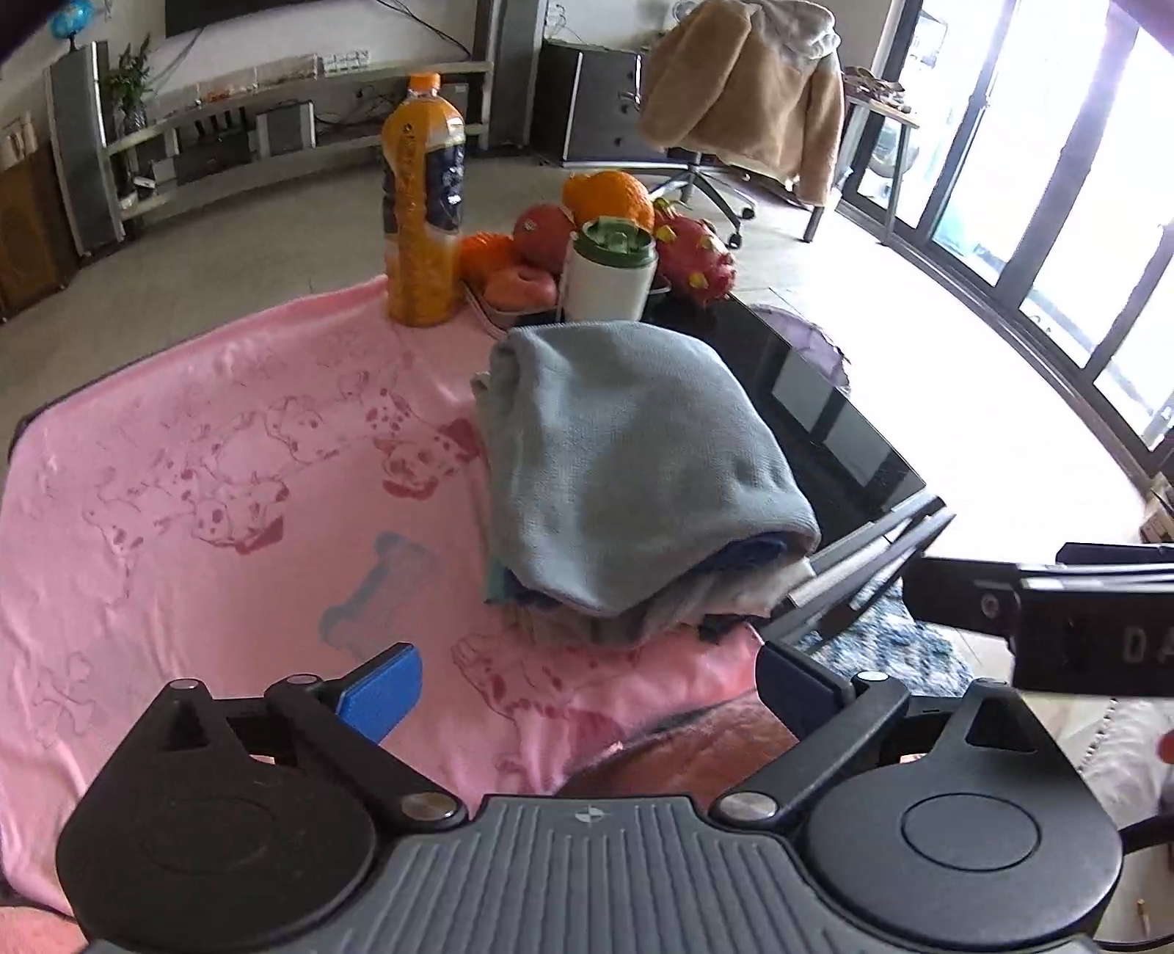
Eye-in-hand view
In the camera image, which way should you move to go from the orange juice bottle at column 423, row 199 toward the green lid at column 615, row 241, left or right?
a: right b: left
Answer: a
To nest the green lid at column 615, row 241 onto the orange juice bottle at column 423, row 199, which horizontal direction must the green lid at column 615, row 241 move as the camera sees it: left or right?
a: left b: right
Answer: a
